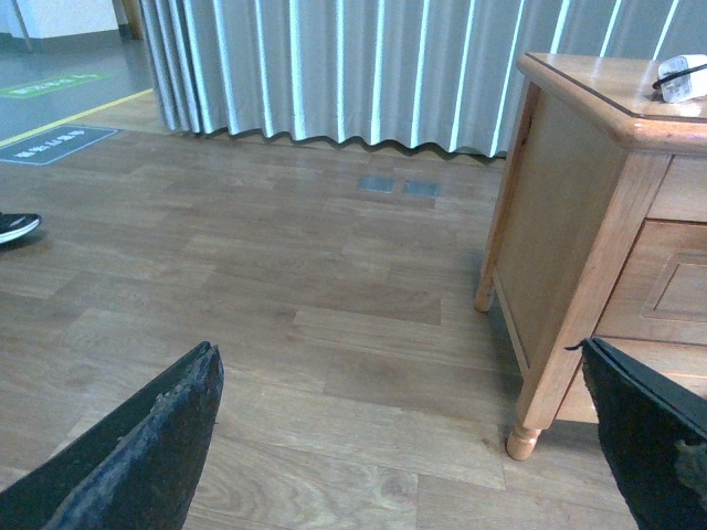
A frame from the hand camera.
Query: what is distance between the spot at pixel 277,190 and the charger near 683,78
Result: 1.23 m
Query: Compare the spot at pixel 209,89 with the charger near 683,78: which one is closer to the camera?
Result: the charger near 683,78
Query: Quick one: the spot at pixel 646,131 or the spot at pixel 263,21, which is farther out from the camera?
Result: the spot at pixel 263,21
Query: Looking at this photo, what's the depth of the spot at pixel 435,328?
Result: 0.93 m
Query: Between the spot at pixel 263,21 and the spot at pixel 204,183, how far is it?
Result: 0.68 m
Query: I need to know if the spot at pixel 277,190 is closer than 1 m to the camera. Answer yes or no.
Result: no
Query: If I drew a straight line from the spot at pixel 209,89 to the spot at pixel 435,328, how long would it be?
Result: 1.49 m
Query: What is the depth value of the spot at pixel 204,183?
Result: 1.51 m
